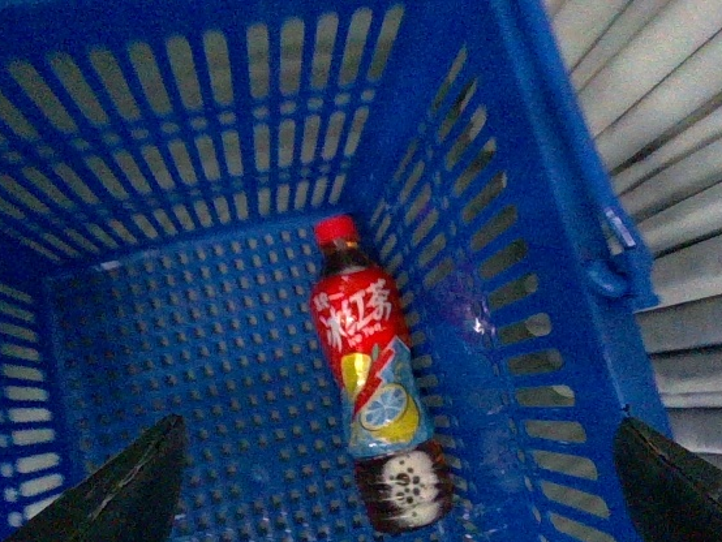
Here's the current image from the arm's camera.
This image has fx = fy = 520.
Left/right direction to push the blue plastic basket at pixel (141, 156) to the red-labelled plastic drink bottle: right.
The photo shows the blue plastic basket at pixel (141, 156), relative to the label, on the left.
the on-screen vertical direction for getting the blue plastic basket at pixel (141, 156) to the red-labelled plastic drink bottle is down
